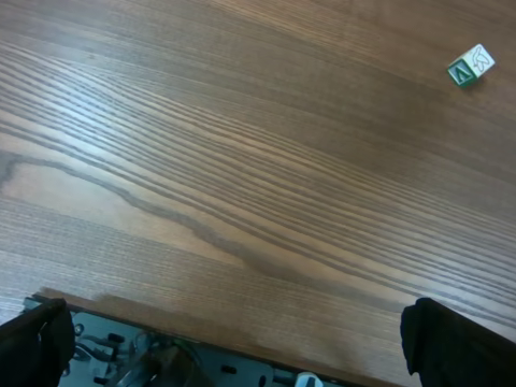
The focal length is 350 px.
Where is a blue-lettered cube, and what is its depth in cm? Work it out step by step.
Position in the image: (475, 62)
Edge pixels: (462, 55), (479, 77)
Apparent size = sqrt((479 - 462)^2 + (77 - 55)^2) = 28 px
True size: about 3.2 cm
Depth = focal length * true size / apparent size = 350 * 3.2 / 28 = 40.0 cm
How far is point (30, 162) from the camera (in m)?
0.355
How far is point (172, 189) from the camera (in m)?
0.369
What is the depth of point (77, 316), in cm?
32.3
